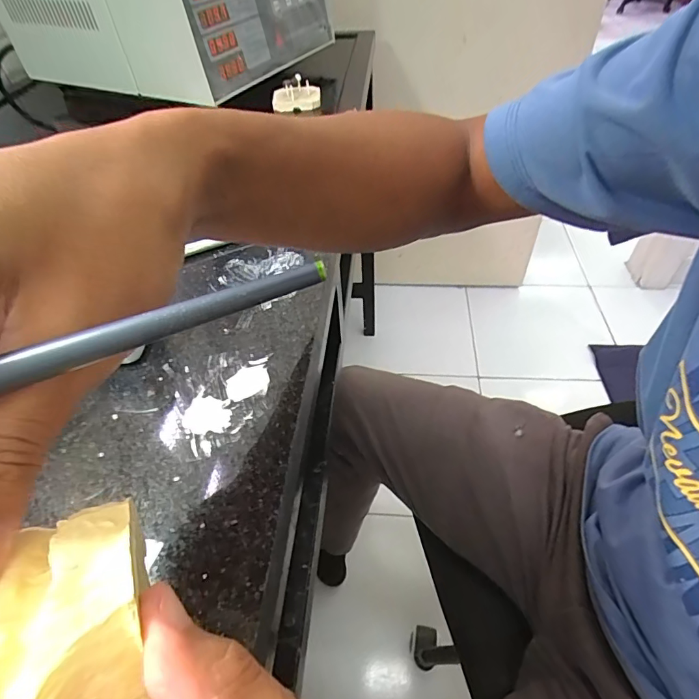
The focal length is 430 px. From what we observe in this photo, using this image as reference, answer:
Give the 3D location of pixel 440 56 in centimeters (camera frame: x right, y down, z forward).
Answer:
(23.4, -74.9, 111.3)

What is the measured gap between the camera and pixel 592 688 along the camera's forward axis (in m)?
0.341

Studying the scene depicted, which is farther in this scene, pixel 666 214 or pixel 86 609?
pixel 666 214

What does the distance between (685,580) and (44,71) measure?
91.1 centimetres

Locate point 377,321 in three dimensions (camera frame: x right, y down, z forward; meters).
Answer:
(0.084, -0.084, 1.313)

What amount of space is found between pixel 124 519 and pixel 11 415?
36 mm

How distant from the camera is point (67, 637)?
9.0 cm

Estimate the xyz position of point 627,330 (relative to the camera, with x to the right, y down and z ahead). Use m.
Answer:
(0.898, -0.060, 1.404)

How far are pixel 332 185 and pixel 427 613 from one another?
2.765ft

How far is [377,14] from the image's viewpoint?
888 millimetres

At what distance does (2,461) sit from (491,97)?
147.1 centimetres

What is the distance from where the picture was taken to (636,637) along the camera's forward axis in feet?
1.052

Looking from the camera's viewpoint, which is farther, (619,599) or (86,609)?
(619,599)

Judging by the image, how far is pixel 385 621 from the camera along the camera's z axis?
0.810m

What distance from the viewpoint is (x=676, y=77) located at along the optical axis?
209 mm

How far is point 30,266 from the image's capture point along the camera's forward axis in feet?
0.322

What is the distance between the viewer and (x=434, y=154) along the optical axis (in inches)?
10.55

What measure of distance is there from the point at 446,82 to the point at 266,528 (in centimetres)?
128.3

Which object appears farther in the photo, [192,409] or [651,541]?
[651,541]

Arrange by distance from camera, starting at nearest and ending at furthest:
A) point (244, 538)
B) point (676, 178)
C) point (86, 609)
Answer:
point (86, 609)
point (244, 538)
point (676, 178)

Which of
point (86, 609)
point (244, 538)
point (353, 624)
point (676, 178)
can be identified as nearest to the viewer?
point (86, 609)

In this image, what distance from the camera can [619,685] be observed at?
31.8 cm

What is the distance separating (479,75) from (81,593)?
1450mm
